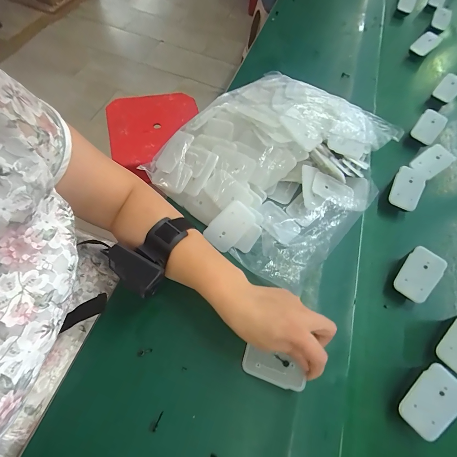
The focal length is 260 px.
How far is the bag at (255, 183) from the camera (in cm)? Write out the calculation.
Edge pixels: (339, 96), (218, 251)
Physical size: about 31.0 cm
Apparent size = sqrt((339 - 218)^2 + (251 - 96)^2) = 197 px
Distance = focal length * physical size / apparent size = 260 * 31.0 / 197 = 40.9 cm
